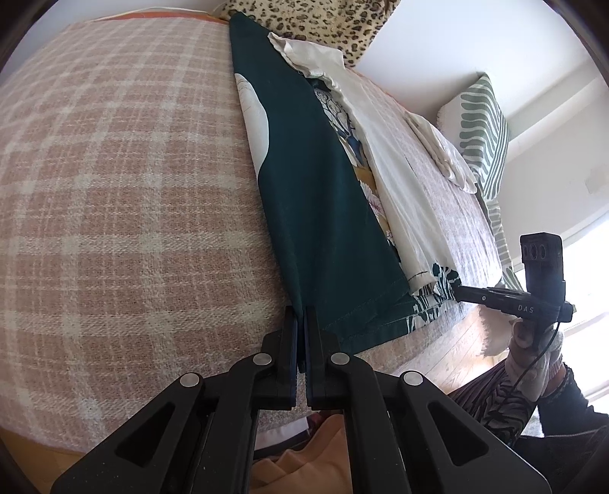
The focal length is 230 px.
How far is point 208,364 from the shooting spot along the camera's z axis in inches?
3.69

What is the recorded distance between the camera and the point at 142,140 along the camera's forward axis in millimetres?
114

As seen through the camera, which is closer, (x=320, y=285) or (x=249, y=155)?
(x=320, y=285)

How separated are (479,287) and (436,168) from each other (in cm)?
26.5

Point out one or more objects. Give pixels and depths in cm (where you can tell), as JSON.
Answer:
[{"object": "green-and-white striped cushion", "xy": [483, 129], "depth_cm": 61.2}, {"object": "pink-and-cream checked woven blanket", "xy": [126, 212], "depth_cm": 9.7}, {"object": "leopard-print pillow", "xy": [327, 22]}]

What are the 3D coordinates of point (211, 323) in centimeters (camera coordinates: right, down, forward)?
(-4.2, 3.4, 10.2)

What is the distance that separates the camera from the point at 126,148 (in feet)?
0.351

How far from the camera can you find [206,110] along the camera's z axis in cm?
15.1

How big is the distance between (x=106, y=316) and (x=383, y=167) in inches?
10.65

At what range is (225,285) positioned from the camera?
0.113 meters

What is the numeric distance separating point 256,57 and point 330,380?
0.993 ft

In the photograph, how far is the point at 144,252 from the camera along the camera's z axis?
97 millimetres

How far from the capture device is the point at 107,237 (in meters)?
0.088

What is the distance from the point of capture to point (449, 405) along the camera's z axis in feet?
0.154

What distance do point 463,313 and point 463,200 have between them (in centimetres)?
35.8

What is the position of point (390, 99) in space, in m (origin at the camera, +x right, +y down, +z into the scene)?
(0.241, -0.411, 0.495)

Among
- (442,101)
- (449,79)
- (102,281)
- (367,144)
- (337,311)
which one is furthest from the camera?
(442,101)

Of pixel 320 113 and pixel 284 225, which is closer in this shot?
pixel 284 225
